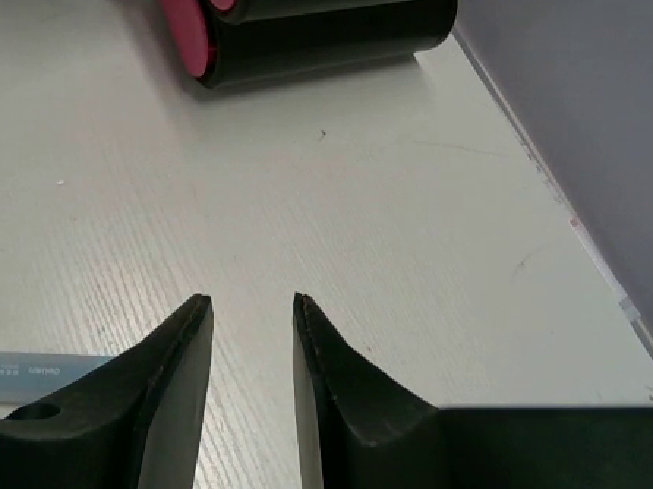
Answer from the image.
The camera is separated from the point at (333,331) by 11.8 centimeters.
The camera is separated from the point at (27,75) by 33.5 centimeters.
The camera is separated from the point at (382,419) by 7.4 centimeters.
